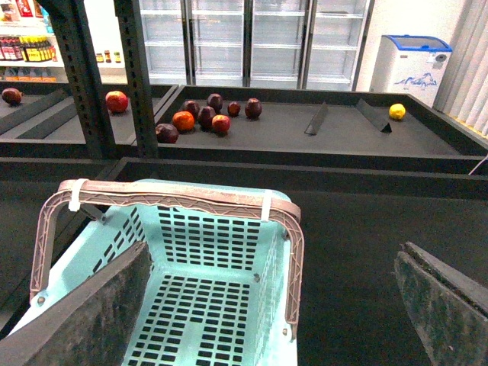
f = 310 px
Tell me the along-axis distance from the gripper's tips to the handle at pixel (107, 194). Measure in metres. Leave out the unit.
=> 0.203
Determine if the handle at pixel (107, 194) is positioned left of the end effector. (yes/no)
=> yes
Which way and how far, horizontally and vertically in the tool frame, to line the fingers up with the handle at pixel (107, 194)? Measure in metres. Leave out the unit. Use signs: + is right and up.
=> (-0.156, -0.102)
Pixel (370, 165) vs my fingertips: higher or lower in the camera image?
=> higher
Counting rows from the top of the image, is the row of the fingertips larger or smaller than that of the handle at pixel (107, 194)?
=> larger
